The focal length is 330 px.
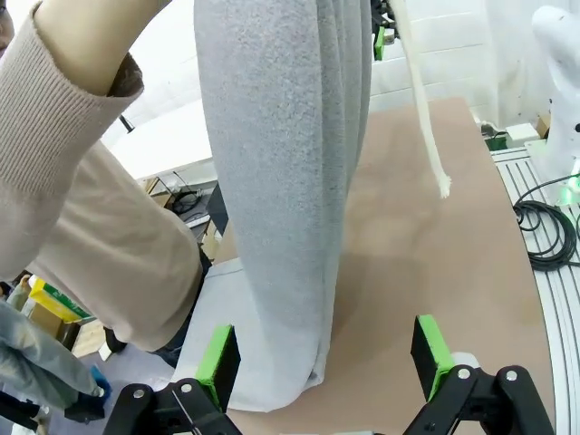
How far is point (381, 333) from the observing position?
0.44 meters

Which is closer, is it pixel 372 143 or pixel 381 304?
pixel 381 304

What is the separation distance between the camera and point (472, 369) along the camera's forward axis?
0.292ft

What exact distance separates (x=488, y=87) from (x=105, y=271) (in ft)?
6.44

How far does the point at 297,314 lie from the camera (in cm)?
23.4

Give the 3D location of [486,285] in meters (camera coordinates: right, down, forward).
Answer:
(0.288, 0.094, 0.412)

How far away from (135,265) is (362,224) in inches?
16.50

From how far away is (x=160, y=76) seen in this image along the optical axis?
1.87 meters

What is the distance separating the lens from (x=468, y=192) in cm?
53.3

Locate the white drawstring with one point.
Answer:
[426, 118]

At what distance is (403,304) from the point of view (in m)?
0.45

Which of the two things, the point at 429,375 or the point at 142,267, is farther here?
the point at 142,267

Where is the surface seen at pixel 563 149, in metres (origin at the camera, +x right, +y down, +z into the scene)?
(0.614, -0.162, 0.533)

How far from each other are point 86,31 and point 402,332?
1.540 ft

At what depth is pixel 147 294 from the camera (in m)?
0.57

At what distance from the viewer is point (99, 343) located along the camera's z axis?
1.95 m

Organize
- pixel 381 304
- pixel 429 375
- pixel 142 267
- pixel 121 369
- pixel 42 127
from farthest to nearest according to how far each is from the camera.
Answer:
pixel 121 369 → pixel 142 267 → pixel 381 304 → pixel 42 127 → pixel 429 375

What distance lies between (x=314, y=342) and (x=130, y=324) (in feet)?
1.48
